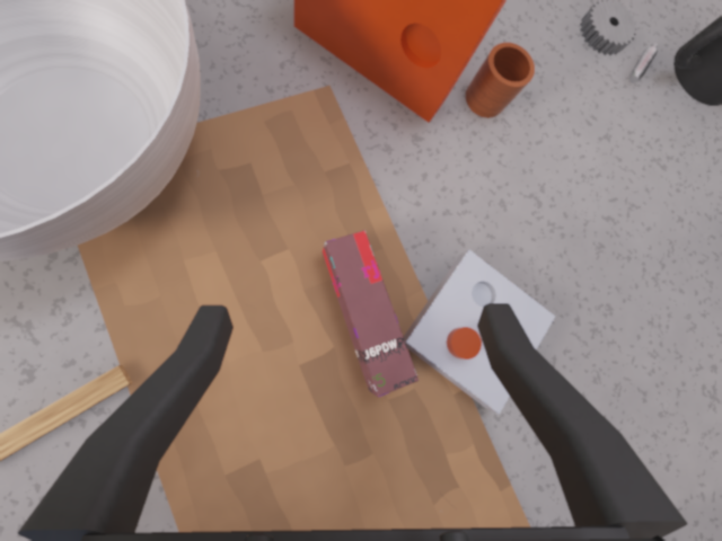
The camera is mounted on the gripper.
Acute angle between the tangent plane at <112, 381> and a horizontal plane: 0°
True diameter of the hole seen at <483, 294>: 1.9 cm
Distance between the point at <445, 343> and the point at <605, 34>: 32.3 cm
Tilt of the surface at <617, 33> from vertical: 90°
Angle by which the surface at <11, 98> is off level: 0°
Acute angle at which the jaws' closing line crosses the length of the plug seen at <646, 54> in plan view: 54°
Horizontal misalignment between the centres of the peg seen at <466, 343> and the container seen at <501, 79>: 21.0 cm
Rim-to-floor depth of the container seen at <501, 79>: 3.9 cm
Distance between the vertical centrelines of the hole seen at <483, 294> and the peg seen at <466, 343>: 4.0 cm
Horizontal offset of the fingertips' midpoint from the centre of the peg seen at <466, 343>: 9.2 cm
